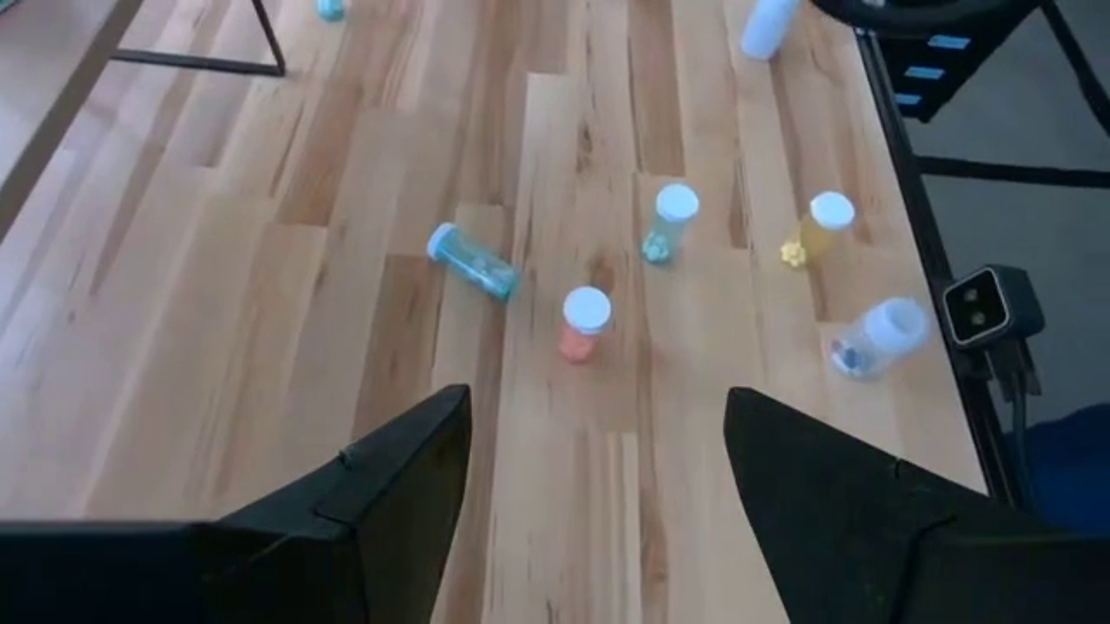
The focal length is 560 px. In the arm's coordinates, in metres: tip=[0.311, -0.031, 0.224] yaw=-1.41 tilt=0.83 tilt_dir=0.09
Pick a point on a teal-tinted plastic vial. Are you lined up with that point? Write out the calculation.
Teal-tinted plastic vial: at (476, 262)
Where the gripper would land if lowered straight down: (544, 544)
Offset right in the image: about -0.049 m
Offset up in the image: about 0.176 m
Image right, in the arm's axes = (cos(yaw), sin(yaw)) = (cos(-1.41), sin(-1.41)) = (0.160, -0.987)
Image up, in the arm's axes = (-sin(yaw), cos(yaw)) = (0.987, 0.160)
Move = offset right * image right + offset up * image up = -0.049 * (0.160, -0.987) + 0.176 * (0.987, 0.160) = (0.166, 0.077) m
Goal = tip + move = (0.311, -0.031) + (0.166, 0.077) = (0.477, 0.046) m
Length of the move = sqrt(0.166^2 + 0.077^2) = 0.183 m
Lined up (within 0.02 m)? 0.183 >= 0.02, so no
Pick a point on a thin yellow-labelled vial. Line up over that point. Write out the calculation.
Thin yellow-labelled vial: at (829, 217)
Where the gripper would land if lowered straight down: (544, 544)
Offset right in the image: about 0.184 m
Offset up in the image: about 0.197 m
Image right, in the arm's axes = (cos(yaw), sin(yaw)) = (cos(-1.41), sin(-1.41)) = (0.160, -0.987)
Image up, in the arm's axes = (-sin(yaw), cos(yaw)) = (0.987, 0.160)
Move = offset right * image right + offset up * image up = 0.184 * (0.160, -0.987) + 0.197 * (0.987, 0.160) = (0.224, -0.150) m
Goal = tip + move = (0.311, -0.031) + (0.224, -0.150) = (0.535, -0.181) m
Length of the move = sqrt(0.224^2 + (-0.150)^2) = 0.270 m
Lined up before the move (within 0.02 m)? 0.270 >= 0.02, so no
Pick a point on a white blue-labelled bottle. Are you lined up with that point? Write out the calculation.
White blue-labelled bottle: at (677, 200)
Where the gripper would land if lowered straight down: (544, 544)
Offset right in the image: about 0.080 m
Offset up in the image: about 0.202 m
Image right, in the arm's axes = (cos(yaw), sin(yaw)) = (cos(-1.41), sin(-1.41)) = (0.160, -0.987)
Image up, in the arm's axes = (-sin(yaw), cos(yaw)) = (0.987, 0.160)
Move = offset right * image right + offset up * image up = 0.080 * (0.160, -0.987) + 0.202 * (0.987, 0.160) = (0.212, -0.047) m
Goal = tip + move = (0.311, -0.031) + (0.212, -0.047) = (0.523, -0.078) m
Length of the move = sqrt(0.212^2 + (-0.047)^2) = 0.217 m
Lined up (within 0.02 m)? 0.217 >= 0.02, so no
